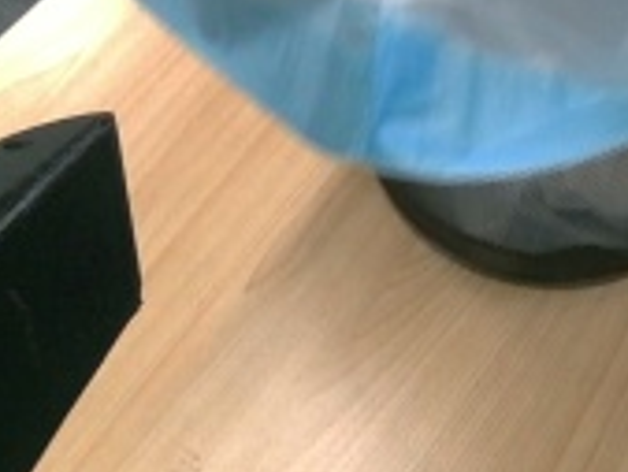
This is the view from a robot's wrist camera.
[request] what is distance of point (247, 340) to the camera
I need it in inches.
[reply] 15.1
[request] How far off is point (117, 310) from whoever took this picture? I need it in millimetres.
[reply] 96
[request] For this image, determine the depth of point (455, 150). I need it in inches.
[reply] 5.3
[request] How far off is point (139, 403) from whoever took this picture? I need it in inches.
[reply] 15.0
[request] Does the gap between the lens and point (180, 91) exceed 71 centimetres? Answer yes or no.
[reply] No.
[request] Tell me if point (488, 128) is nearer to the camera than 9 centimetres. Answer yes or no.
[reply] No.
